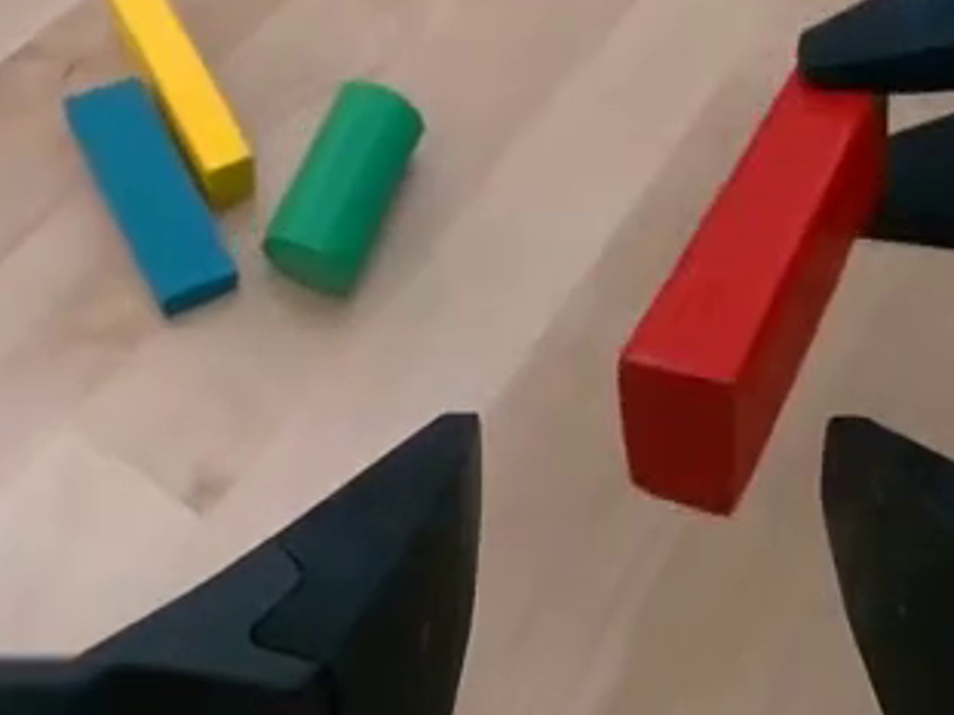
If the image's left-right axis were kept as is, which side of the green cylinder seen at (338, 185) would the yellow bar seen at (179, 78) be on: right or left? Left
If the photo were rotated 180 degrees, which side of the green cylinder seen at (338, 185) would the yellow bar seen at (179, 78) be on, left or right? Right
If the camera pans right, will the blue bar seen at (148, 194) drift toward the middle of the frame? No
